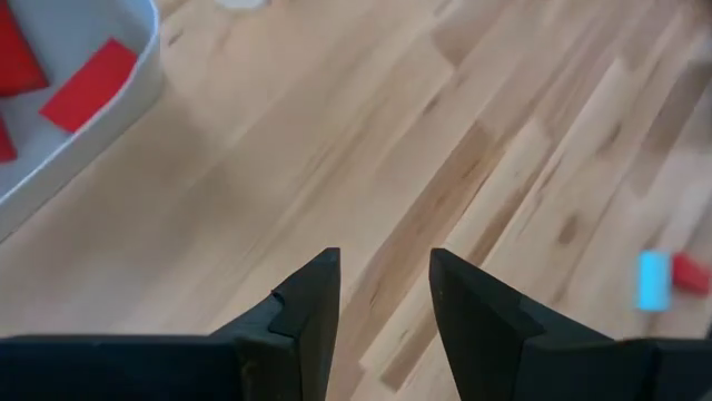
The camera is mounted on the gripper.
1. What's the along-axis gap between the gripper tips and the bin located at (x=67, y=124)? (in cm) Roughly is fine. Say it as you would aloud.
eleven centimetres
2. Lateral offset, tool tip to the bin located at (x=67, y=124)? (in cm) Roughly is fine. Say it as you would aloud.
left eighteen centimetres
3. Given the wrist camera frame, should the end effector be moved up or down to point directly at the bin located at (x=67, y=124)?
up
